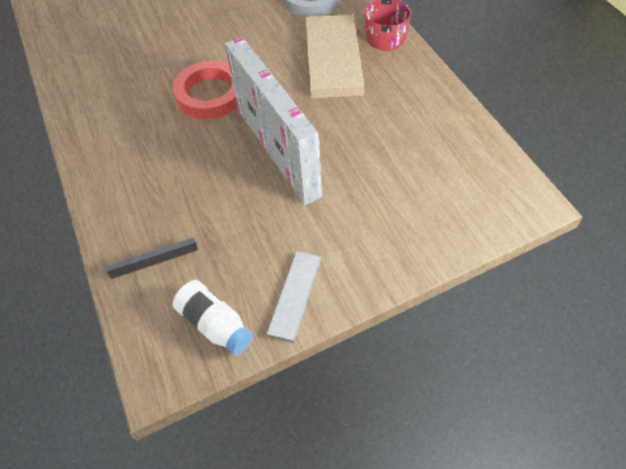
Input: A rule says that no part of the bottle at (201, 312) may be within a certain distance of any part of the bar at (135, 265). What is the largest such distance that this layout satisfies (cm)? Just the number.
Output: 6.2
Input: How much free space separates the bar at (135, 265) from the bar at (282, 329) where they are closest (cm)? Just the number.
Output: 12.8
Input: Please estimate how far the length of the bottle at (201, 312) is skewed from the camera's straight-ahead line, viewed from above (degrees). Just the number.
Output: 44
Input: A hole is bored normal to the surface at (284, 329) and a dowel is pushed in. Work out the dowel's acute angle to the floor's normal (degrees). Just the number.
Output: 1
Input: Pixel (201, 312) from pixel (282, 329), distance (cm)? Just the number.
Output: 9.7
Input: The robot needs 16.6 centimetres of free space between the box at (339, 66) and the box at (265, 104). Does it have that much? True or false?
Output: false
